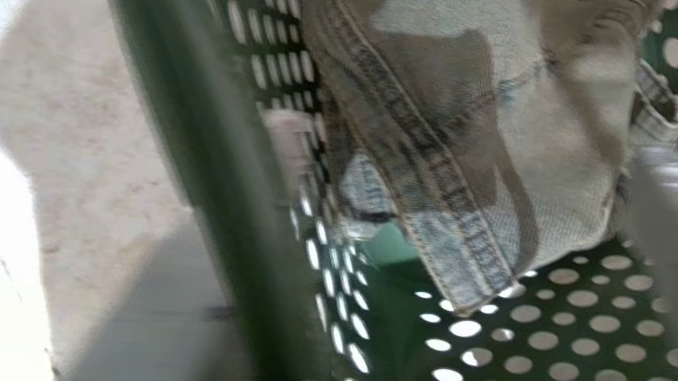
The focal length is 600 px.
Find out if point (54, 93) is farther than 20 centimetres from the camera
Yes.
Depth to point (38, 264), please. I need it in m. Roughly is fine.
Somewhere near 0.45 metres.
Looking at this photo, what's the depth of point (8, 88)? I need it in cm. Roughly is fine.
Roughly 42 centimetres from the viewpoint.
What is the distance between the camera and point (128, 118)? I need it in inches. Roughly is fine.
It's about 17 inches away.
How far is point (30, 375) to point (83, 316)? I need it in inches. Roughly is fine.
roughly 2 inches
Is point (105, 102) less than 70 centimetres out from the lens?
Yes.
